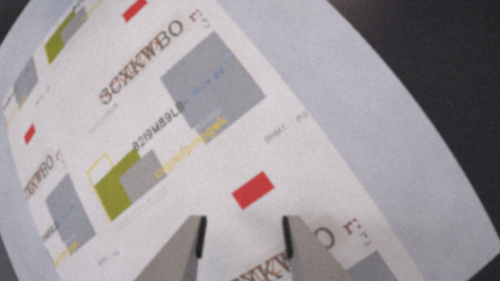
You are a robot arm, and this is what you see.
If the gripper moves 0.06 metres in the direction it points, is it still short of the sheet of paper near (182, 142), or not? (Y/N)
N
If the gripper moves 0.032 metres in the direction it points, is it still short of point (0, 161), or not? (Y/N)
Y
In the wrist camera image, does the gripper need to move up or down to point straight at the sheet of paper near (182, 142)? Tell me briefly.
Up from the camera's view.
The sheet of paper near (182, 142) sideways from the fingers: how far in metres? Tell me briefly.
Probably 0.031 metres left.
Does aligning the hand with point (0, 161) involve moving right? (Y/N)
N
